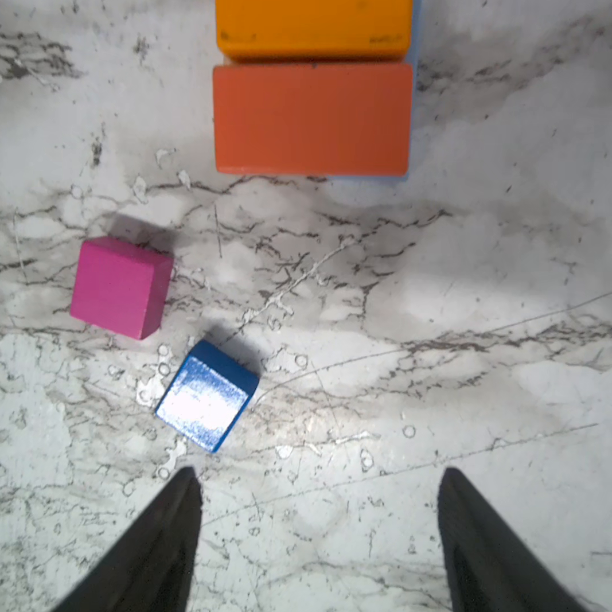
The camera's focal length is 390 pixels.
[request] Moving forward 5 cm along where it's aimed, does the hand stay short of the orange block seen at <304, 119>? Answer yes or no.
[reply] yes
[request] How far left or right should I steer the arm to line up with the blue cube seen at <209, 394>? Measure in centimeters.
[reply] Something like 4.3 cm to the left.
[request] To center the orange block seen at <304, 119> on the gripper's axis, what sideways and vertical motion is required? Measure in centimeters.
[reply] Shift 0.3 cm to the left and 7.4 cm up.
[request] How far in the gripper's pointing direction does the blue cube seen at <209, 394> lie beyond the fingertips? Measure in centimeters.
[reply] It's 5.4 cm.
